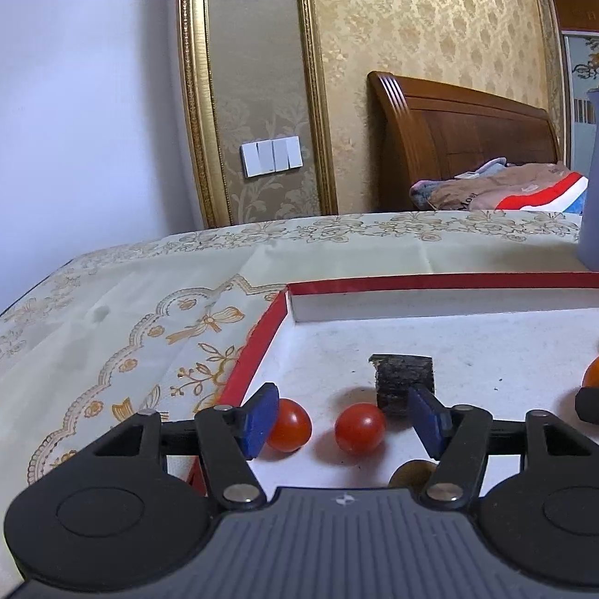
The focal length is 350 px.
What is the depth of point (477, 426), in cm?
8.8
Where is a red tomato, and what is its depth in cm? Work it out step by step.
Pixel: (361, 424)
Edges: (334, 428), (385, 428)
Size in the image = 385 − 334 = 51 px
Actual size ≈ 2.5 cm
Distance = focal length × actual size / size in the image = 350 × 2.5 / 51 = 17.2 cm
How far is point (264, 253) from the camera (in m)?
0.423
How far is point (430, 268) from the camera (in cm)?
36.3
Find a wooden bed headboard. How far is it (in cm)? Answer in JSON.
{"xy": [443, 131], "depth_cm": 119.8}
